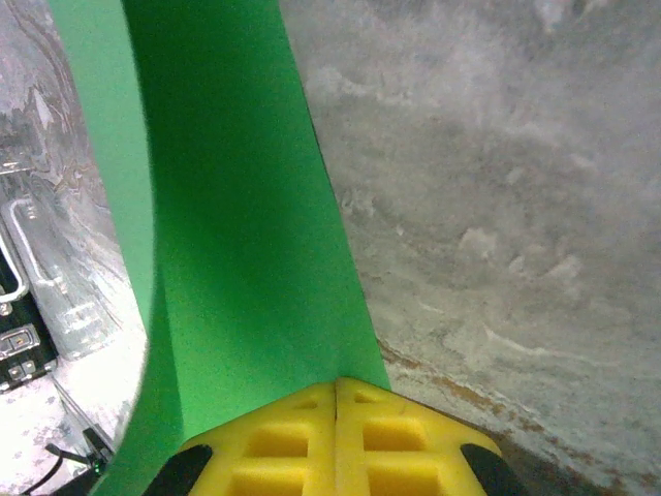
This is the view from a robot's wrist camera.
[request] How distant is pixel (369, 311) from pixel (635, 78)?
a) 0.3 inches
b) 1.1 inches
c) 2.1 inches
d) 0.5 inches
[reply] c
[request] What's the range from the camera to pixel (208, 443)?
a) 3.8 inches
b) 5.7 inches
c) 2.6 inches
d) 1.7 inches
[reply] c
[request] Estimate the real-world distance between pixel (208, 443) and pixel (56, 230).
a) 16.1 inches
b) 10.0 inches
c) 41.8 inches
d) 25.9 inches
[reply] b
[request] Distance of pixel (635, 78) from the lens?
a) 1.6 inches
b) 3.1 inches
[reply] a
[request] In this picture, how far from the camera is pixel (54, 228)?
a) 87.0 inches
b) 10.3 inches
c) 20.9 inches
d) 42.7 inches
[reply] b
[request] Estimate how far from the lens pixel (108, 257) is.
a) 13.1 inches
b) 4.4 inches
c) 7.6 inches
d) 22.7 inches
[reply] c
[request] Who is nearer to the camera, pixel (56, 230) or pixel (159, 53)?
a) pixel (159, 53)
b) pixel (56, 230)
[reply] a
